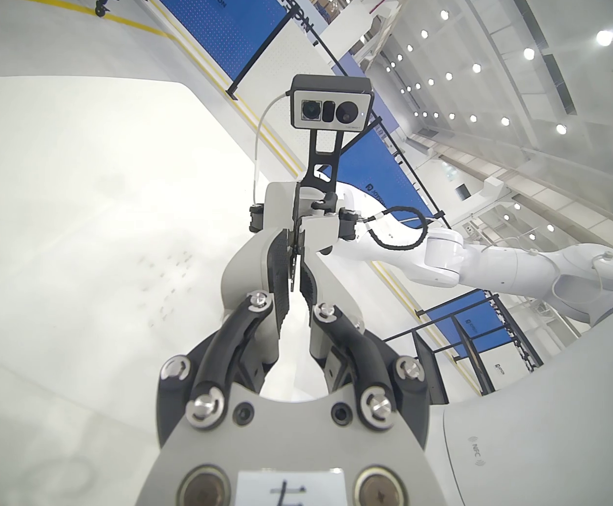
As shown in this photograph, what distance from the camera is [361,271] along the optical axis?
11.311 ft

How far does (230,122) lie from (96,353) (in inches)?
108.45

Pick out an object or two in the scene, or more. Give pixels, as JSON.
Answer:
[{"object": "key", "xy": [291, 258]}]

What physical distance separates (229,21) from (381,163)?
94.63 inches

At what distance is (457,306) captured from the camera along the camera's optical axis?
424.1 centimetres

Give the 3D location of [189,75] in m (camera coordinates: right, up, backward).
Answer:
(-1.192, 1.818, -2.258)

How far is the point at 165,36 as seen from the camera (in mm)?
2260

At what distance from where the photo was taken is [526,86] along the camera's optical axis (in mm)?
4589

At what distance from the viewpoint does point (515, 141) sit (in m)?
5.66

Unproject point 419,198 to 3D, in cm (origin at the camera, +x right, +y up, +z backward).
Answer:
(156.2, 75.6, -325.9)

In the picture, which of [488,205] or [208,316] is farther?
[488,205]

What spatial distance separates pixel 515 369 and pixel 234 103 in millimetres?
7682

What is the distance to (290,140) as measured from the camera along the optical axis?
10.118ft

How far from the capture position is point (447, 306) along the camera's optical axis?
4355mm

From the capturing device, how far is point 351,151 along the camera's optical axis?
305.0cm

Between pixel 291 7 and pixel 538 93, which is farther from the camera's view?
pixel 538 93

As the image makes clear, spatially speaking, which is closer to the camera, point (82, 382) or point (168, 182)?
point (82, 382)

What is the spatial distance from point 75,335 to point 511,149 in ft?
27.29
